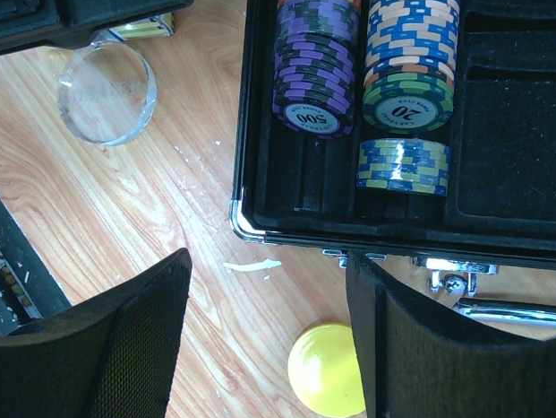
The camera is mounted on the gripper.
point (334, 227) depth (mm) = 168
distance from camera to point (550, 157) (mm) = 180
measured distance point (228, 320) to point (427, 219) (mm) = 123
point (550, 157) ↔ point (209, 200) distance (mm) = 177
